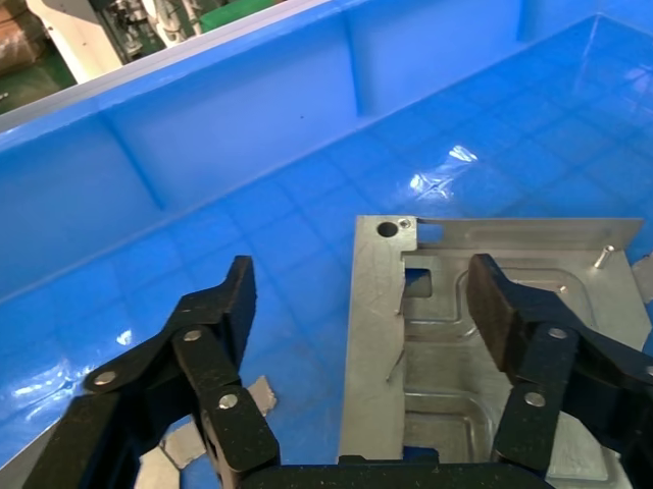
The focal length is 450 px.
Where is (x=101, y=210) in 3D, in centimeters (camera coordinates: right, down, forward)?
(-15.2, -2.3, 30.1)

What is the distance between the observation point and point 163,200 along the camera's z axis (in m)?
0.318

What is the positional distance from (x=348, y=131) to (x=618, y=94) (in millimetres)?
215

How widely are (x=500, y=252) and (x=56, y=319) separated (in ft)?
0.941

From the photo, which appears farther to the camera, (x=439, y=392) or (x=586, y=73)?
(x=586, y=73)

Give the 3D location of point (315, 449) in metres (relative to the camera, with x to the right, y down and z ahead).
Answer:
(-0.005, 0.099, 0.213)

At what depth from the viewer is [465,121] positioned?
0.355m

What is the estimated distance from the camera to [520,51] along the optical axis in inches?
15.78

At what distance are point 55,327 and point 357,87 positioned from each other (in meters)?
0.269

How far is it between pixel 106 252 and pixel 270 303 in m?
0.140

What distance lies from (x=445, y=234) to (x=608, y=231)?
0.295 ft

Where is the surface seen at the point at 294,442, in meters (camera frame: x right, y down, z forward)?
(-0.016, 0.097, 0.216)

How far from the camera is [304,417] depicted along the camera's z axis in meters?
0.223

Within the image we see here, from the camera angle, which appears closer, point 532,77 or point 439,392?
point 439,392

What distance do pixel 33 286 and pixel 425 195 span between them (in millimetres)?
284

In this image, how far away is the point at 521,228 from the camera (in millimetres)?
252

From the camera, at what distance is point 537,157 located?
316 millimetres

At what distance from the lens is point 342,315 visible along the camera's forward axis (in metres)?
0.260

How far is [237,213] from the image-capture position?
1.079 feet

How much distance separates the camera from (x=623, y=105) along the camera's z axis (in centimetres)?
33.7

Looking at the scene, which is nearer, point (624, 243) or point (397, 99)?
point (624, 243)
